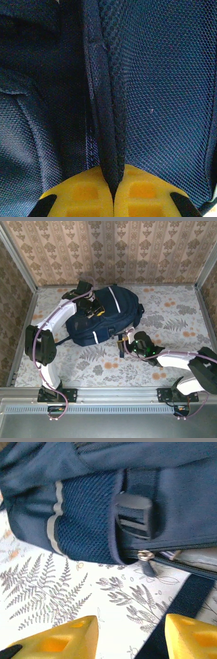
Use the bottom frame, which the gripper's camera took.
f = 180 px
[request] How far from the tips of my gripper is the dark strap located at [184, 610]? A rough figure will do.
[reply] 85 millimeters.
